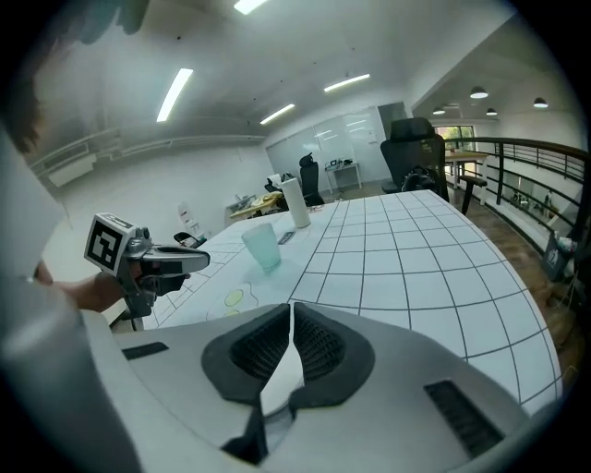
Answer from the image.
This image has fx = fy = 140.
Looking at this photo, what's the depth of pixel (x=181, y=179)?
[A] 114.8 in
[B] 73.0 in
A
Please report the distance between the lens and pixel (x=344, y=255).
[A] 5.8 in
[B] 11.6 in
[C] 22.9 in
B
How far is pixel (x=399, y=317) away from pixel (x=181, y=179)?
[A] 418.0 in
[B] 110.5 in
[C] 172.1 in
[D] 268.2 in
C
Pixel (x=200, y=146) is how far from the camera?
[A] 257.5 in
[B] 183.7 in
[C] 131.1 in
C
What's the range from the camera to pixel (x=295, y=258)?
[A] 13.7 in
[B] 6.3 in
A
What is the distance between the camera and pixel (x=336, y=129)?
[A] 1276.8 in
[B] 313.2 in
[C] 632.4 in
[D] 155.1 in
D
